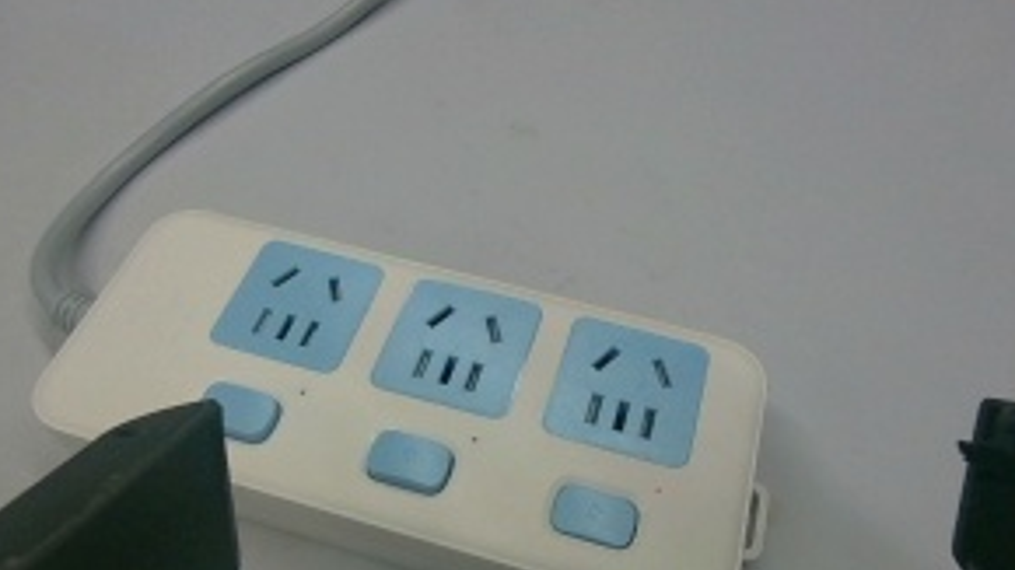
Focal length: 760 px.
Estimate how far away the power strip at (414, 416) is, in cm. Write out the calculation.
Physical size ≈ 7.1 cm
Endpoints: (373, 553), (457, 275)
Apparent size = sqrt((457 - 373)^2 + (553 - 275)^2) = 290 px
Distance from the camera = focal length * physical size / apparent size = 760 * 7.1 / 290 = 18.6 cm
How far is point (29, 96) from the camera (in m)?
0.27
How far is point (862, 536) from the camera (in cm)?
19.2
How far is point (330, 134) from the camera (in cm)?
26.5
